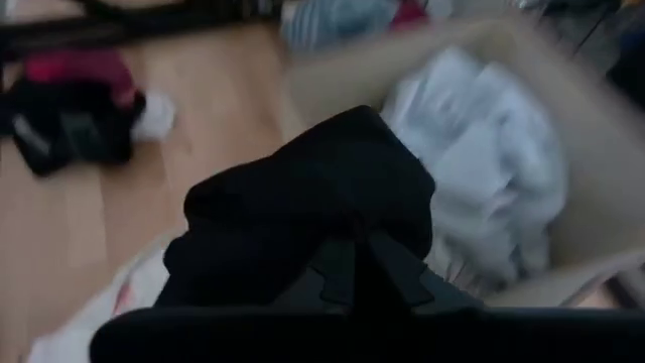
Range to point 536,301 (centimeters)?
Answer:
around 25.8 centimeters
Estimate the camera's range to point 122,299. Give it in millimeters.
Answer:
around 351 millimeters
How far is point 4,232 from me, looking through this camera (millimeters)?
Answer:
around 403 millimeters
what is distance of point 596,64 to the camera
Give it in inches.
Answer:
around 73.8 inches
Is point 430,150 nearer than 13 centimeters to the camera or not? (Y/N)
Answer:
N
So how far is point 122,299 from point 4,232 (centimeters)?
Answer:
around 19.8 centimeters
